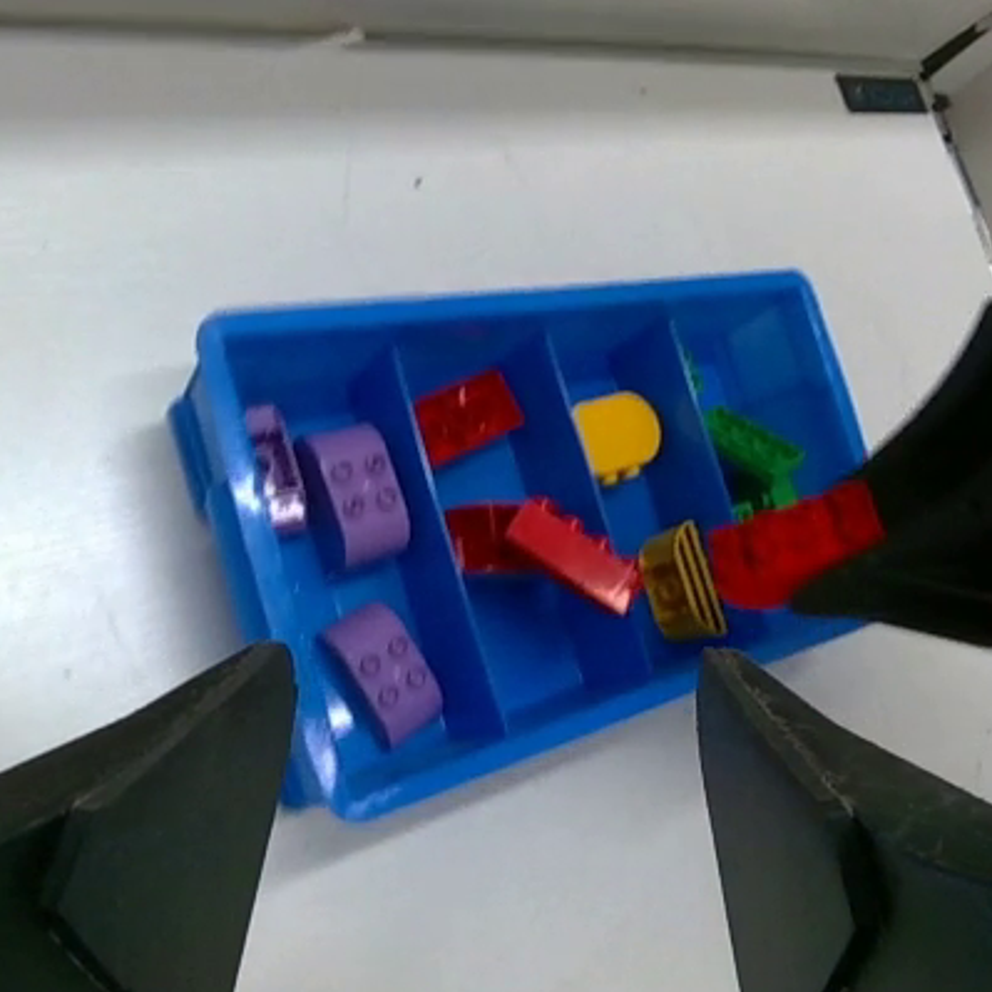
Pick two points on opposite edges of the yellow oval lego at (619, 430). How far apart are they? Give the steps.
True span: about 4.5 cm
Endpoints: (608, 396), (635, 476)
Apparent span = sqrt((635 - 608)^2 + (476 - 396)^2) = 84 px
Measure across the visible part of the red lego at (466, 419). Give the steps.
True span: about 3.2 cm
Endpoints: (451, 387), (479, 445)
Apparent span = sqrt((479 - 451)^2 + (445 - 387)^2) = 64 px
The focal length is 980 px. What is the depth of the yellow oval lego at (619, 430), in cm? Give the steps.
Distance = focal length * true span / apparent span = 980 * 4.5 / 84 = 52.5 cm
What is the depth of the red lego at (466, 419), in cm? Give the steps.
Distance = focal length * true span / apparent span = 980 * 3.2 / 64 = 49.0 cm
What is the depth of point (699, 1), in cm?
62.3
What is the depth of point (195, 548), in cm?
42.9
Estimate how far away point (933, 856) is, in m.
0.070
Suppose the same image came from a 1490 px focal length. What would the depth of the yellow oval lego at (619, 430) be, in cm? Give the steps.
Distance = focal length * true span / apparent span = 1490 * 4.5 / 84 = 79.8 cm
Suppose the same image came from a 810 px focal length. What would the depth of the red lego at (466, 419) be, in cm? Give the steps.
Distance = focal length * true span / apparent span = 810 * 3.2 / 64 = 40.5 cm
